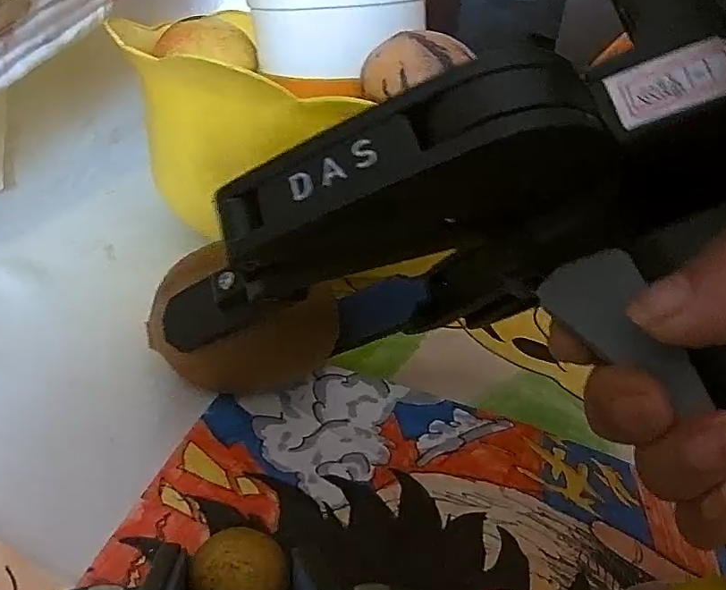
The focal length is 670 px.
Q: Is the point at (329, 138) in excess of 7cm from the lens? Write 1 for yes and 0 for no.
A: 1
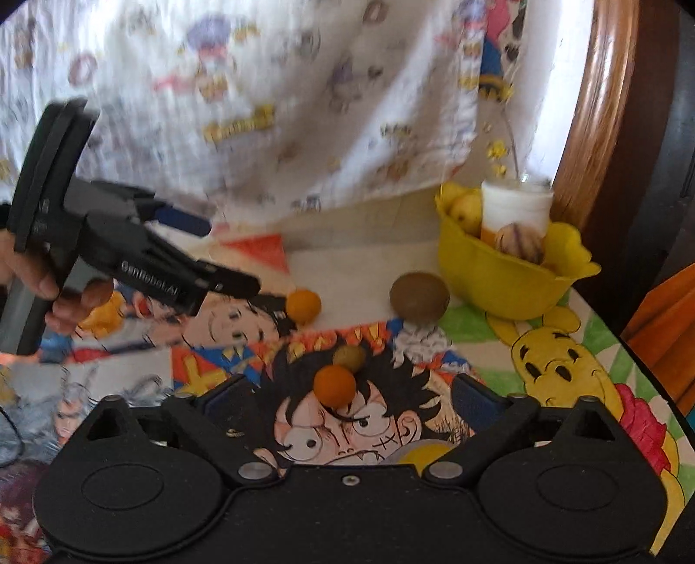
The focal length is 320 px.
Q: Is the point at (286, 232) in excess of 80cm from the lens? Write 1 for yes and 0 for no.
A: 0
